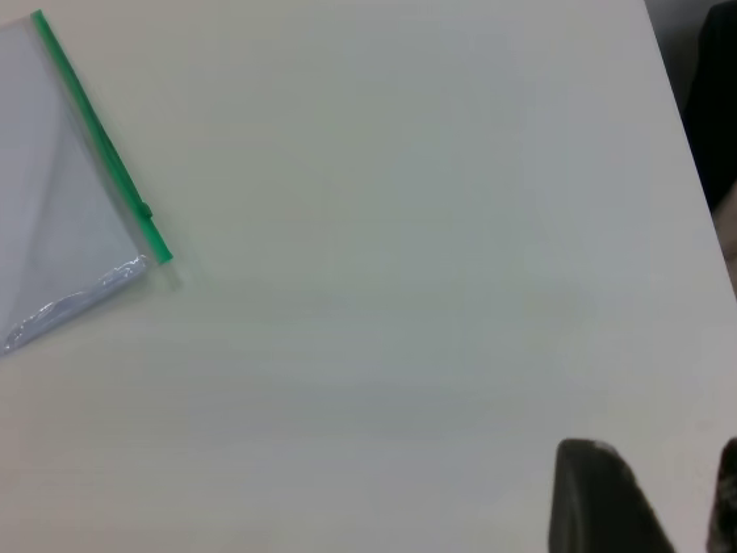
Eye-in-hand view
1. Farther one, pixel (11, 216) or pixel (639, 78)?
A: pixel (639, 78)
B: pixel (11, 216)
A
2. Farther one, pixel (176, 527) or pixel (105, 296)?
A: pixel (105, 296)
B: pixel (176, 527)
A
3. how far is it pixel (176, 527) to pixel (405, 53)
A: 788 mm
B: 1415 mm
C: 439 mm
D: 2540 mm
C
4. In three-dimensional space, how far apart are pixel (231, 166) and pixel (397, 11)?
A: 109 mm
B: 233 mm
B
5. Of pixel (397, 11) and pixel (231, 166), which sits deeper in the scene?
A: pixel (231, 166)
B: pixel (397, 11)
B
